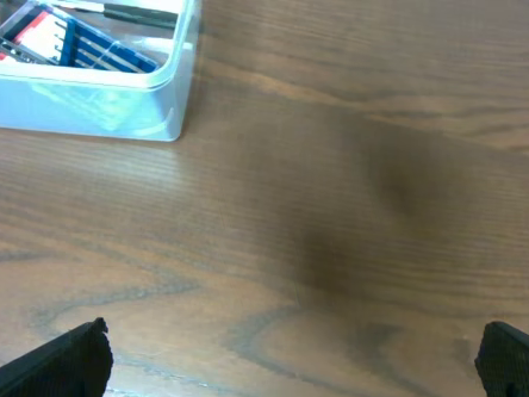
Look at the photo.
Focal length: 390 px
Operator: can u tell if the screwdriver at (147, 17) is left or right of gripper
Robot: Left.
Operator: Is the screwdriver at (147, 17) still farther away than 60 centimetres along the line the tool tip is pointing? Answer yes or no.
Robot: No.
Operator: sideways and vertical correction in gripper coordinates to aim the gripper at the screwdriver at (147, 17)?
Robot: Left 13.6 centimetres and up 8.8 centimetres.
